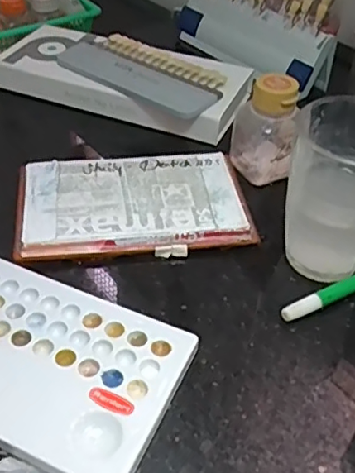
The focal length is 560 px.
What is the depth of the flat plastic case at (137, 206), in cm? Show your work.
Endpoints: (15, 212), (246, 201)
Real size ≈ 15.6 cm
Size in the image = sqrt((246 - 15)^2 + (212 - 201)^2) = 231 px
Distance from the camera = focal length * real size / size in the image = 560 * 15.6 / 231 = 37.8 cm
